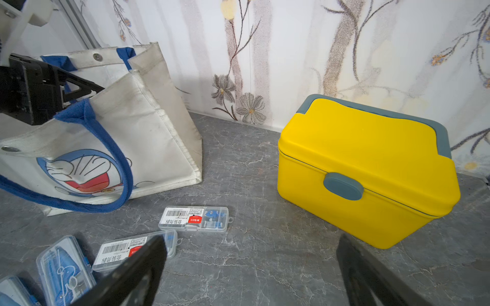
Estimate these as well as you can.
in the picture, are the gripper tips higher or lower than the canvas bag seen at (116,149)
In the picture, the gripper tips appear lower than the canvas bag seen at (116,149).

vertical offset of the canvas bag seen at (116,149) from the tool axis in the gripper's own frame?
You'd move 20 mm down.

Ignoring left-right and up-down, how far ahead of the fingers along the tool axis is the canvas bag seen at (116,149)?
Roughly 151 mm.

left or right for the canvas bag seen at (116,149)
For the canvas bag seen at (116,149), it's left.

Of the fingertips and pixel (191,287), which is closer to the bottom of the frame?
Pixel (191,287) is closer to the bottom edge than the fingertips.

